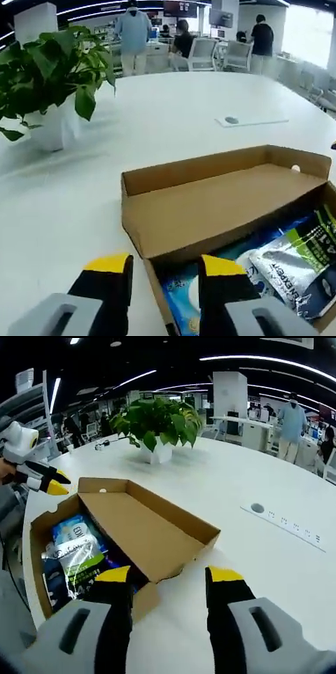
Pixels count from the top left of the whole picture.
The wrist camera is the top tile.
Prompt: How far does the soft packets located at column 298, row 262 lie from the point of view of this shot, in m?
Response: Roughly 0.158 metres

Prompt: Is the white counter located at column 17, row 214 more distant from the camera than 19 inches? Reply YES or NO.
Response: NO

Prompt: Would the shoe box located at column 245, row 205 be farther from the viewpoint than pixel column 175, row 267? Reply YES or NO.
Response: YES

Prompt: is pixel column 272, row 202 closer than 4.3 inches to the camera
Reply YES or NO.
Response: NO

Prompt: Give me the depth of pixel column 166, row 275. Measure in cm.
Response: Roughly 18.1 centimetres

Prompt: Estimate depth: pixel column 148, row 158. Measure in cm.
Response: Roughly 38.1 centimetres

